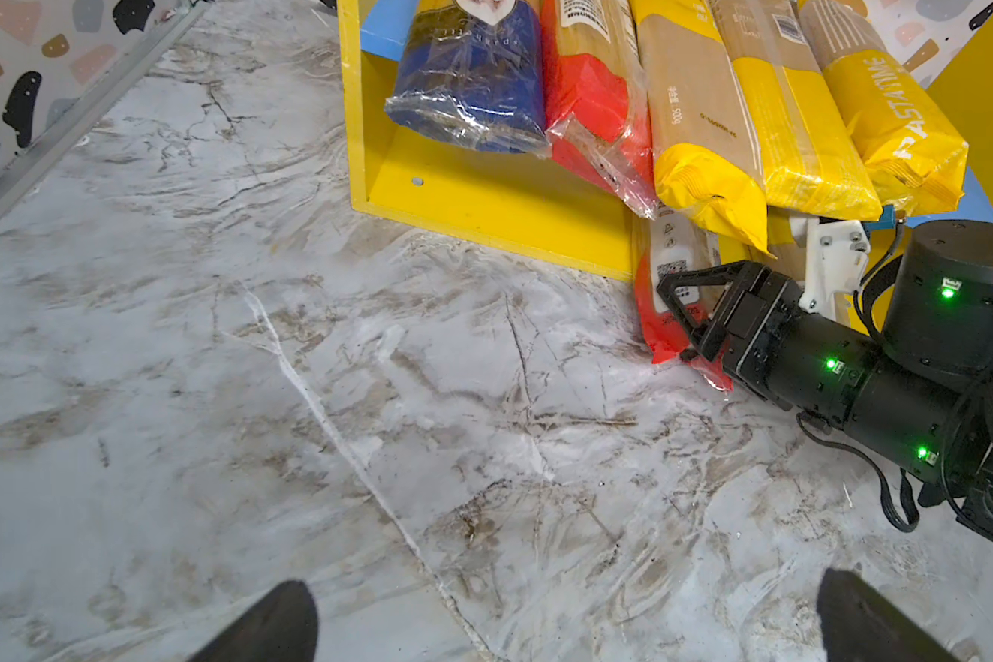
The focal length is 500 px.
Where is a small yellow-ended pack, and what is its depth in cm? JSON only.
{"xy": [912, 149], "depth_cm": 32.6}
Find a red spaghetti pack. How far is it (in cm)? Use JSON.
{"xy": [597, 105], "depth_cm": 25.8}
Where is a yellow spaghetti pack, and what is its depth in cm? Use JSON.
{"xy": [816, 180], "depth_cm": 30.6}
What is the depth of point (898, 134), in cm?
32.9
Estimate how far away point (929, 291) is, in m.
0.23
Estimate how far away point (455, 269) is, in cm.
40.2
